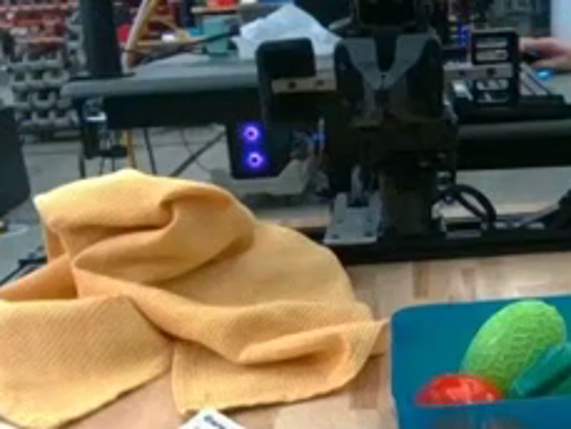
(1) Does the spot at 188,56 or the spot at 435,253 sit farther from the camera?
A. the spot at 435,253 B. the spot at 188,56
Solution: B
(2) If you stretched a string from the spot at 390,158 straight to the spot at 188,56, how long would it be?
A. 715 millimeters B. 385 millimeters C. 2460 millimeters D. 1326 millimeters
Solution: A
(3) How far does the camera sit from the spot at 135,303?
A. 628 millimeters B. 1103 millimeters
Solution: A
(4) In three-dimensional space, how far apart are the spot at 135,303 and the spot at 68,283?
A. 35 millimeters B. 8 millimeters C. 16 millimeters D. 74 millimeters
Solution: D
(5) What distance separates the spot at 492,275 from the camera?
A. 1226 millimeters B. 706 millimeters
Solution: B
